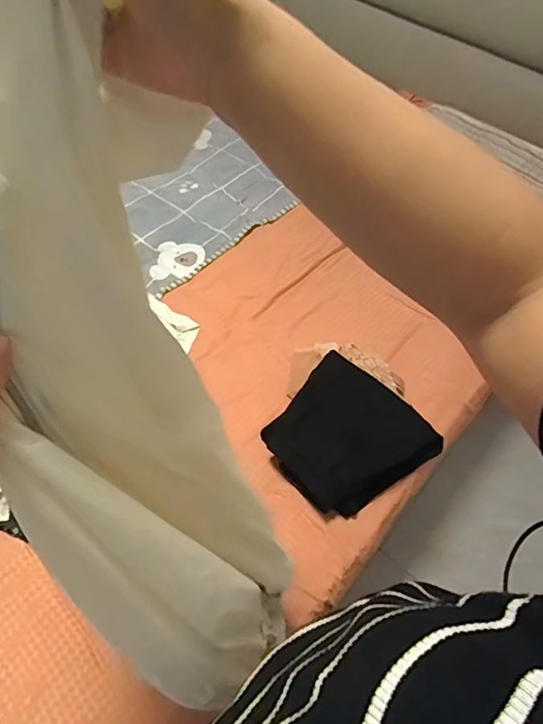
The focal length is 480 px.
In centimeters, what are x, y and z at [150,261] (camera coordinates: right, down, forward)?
(-32.4, -27.0, 128.4)

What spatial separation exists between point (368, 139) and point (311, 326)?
1.016 metres

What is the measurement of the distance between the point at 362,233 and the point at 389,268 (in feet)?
0.098

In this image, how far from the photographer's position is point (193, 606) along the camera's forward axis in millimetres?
417

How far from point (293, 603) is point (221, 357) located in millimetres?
538

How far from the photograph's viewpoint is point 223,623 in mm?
446

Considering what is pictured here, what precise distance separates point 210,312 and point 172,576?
880mm

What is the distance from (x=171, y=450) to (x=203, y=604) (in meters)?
0.137

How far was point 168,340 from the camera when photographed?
1.261ft

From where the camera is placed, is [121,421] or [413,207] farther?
[121,421]

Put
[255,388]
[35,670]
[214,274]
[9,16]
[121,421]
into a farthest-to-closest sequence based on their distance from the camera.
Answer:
[214,274] > [255,388] > [35,670] > [121,421] > [9,16]

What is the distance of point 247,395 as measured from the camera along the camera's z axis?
3.678ft

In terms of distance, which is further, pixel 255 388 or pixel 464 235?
pixel 255 388

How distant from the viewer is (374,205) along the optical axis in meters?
0.260

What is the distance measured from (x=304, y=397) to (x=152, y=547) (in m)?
0.603

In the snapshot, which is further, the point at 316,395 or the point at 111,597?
the point at 316,395

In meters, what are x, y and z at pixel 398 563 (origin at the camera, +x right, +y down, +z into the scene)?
(0.369, 0.582, 1.387)

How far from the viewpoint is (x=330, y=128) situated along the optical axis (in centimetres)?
25.0

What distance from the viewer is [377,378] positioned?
1.076m

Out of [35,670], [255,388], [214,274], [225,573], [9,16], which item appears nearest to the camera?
[9,16]

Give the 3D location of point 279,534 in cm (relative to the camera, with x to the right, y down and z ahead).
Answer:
(1.5, 31.8, 87.9)

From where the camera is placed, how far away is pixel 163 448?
1.383 ft

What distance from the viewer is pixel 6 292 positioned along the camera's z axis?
0.901ft
